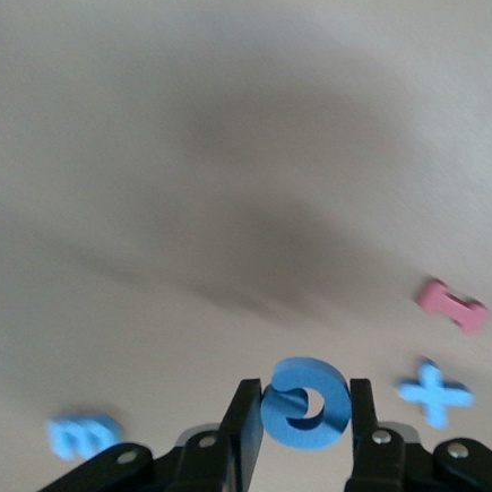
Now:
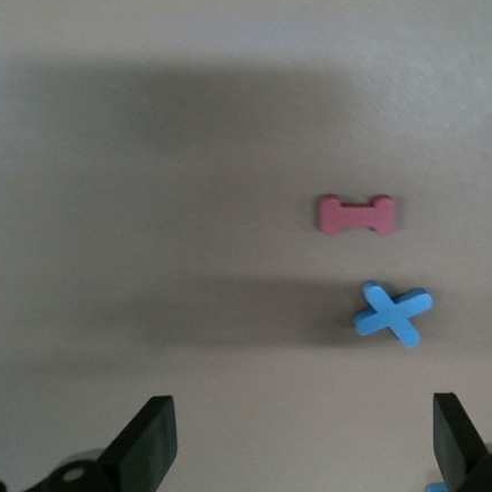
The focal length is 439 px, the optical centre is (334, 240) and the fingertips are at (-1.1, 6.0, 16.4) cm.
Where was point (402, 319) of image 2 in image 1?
[439, 402]
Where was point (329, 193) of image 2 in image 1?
[441, 280]
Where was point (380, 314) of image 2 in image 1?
[425, 390]
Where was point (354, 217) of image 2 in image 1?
[450, 308]
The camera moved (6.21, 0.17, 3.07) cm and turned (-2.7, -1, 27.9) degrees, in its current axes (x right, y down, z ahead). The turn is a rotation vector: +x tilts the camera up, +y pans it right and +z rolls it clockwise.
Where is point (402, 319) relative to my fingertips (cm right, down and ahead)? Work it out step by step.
In image 1: (439, 402)
Lens distortion: small
Without the rotation = (439, 402) rotated by (2.7, 1, -27.9) degrees = (504, 312)
Parallax in x = 504 − 402 = 102 px
Pixels from centre = 504 − 334 = 170 px
Depth = (focal length × move right − pixels from centre × move ahead) ÷ parallax = (439 × 6.21 − 170 × 3.07) ÷ 102 = (2726.19 − 521.9) ÷ 102 = 2204.29 ÷ 102 = 21.6 cm
Right of the camera = (x − centre x) × depth ÷ focal length = (402 − 334) × 21.6 ÷ 439 = 3.3 cm
Down from the camera = (y − centre y) × depth ÷ focal length = (319 − 240) × 21.6 ÷ 439 = 3.9 cm
From the fingertips = (right, down, depth) − fingertips = (3.3, 3.9, 21.6) − (-1.1, 6.0, 16.4) = (4.4, -2.1, 5.2) cm
Between the fingers? no
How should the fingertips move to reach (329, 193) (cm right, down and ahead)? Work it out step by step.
In image 1: (441, 280)
Lens distortion: small
Without the rotation = (441, 280) rotated by (2.7, 1, -27.9) degrees = (450, 203)
Parallax in x = 450 − 329 = 121 px
Pixels from centre = 450 − 334 = 116 px
Depth = (focal length × move right − pixels from centre × move ahead) ÷ parallax = (439 × 6.21 − 116 × 3.07) ÷ 121 = (2726.19 − 356.12) ÷ 121 = 2370.07 ÷ 121 = 19.6 cm
Right of the camera = (x − centre x) × depth ÷ focal length = (329 − 334) × 19.6 ÷ 439 = -0.2 cm
Down from the camera = (y − centre y) × depth ÷ focal length = (193 − 240) × 19.6 ÷ 439 = -2.1 cm
From the fingertips = (right, down, depth) − fingertips = (-0.2, -2.1, 19.6) − (-1.1, 6.0, 16.4) = (0.9, -8.1, 3.2) cm
Between the fingers? no
